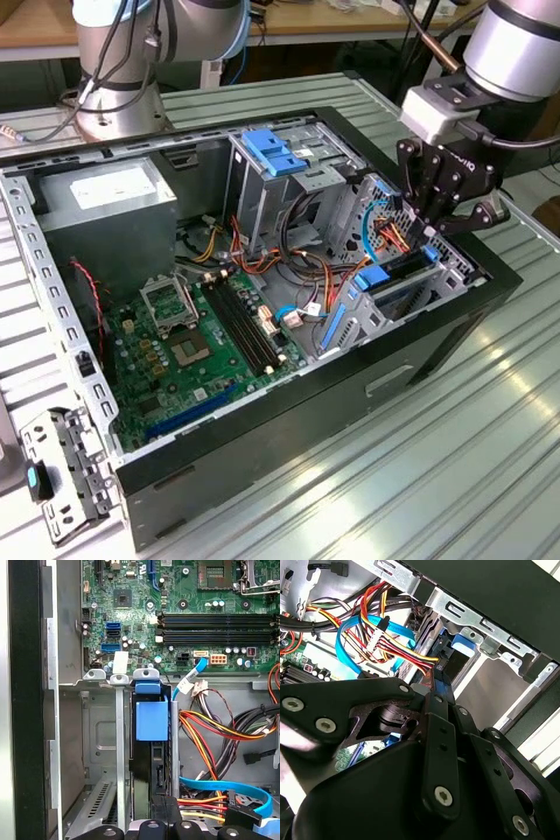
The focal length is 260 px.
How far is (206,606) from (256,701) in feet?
0.429

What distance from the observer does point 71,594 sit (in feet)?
0.925

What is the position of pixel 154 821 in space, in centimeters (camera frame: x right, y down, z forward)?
(0.7, 5.6, 12.0)

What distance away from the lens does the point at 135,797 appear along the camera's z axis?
18.0 cm

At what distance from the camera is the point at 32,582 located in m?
0.160

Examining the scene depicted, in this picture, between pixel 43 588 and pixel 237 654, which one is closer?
pixel 43 588

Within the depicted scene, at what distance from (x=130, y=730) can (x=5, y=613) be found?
10.30 inches

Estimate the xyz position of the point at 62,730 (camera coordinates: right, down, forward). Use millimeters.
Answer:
(-73, 29, 250)

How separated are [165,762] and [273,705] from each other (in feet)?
0.493

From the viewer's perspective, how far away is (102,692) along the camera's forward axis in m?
0.329

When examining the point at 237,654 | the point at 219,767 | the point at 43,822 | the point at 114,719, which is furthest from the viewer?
the point at 114,719

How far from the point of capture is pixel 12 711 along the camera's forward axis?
16.2 cm

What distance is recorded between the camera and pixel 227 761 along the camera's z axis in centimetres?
26.3

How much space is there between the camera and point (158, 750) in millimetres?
180

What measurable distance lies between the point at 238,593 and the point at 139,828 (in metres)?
0.292

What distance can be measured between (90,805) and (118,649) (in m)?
0.171

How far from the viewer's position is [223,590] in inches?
12.17

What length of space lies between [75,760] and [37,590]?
18.5 centimetres

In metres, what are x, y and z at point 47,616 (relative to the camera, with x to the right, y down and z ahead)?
(-0.057, -0.051, 0.165)

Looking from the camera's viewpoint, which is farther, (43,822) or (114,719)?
(114,719)

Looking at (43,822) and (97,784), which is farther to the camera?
(97,784)

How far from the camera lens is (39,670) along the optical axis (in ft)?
0.528

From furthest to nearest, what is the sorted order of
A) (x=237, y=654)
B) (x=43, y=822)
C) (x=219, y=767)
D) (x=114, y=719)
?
(x=114, y=719) → (x=237, y=654) → (x=219, y=767) → (x=43, y=822)
